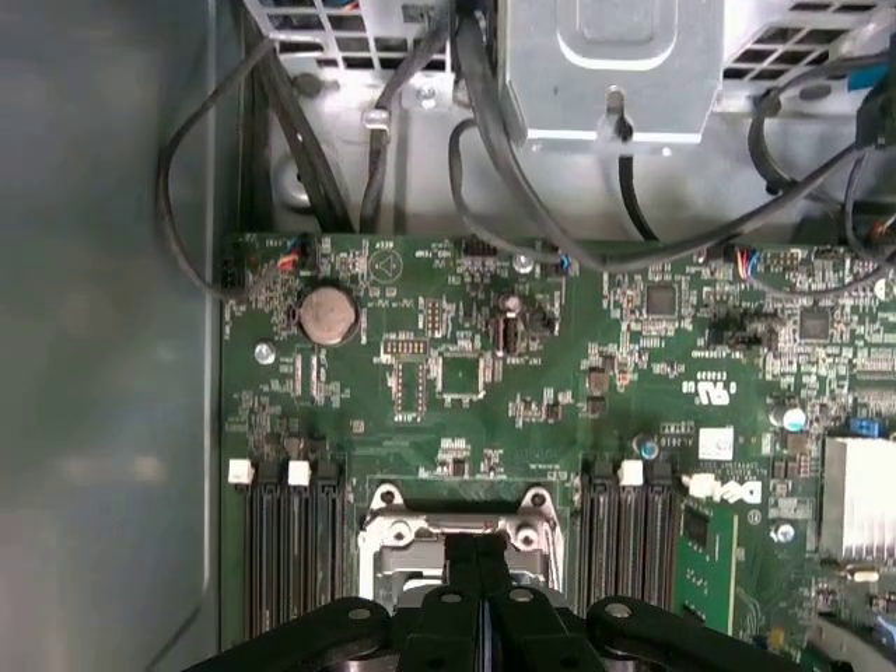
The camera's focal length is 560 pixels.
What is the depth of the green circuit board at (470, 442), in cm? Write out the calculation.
Actual size ≈ 22.5 cm
Endpoints: (222, 438), (821, 450)
Size in the image = √((821 − 222)² + (450 − 438)²) = 599 px
Distance from the camera = focal length × actual size / size in the image = 560 × 22.5 / 599 = 21.0 cm
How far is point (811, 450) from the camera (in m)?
0.207
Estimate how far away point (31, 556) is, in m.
0.115
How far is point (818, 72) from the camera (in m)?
0.190
